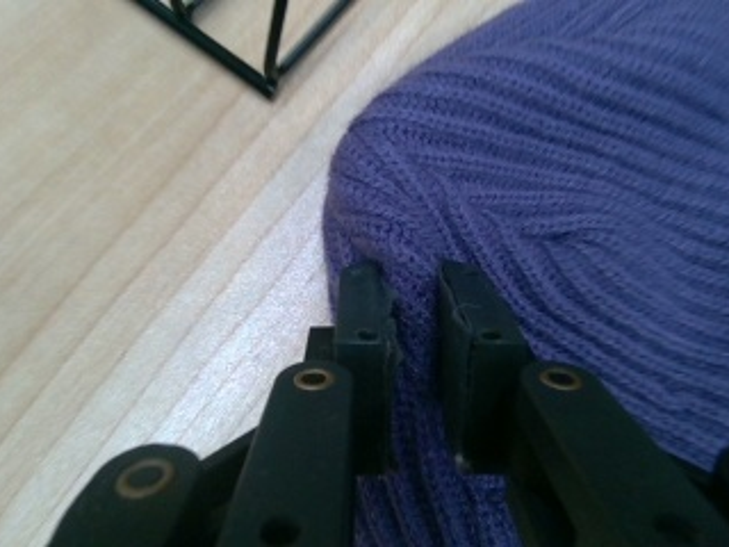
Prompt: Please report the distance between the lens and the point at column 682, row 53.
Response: 4.9 in.

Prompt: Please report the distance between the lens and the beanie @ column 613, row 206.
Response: 4.9 in.

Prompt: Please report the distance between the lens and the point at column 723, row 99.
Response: 5.1 in.

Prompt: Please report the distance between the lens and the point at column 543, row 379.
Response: 2.8 in.

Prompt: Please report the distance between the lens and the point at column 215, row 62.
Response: 5.5 in.

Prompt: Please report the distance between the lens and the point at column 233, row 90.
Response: 5.4 in.

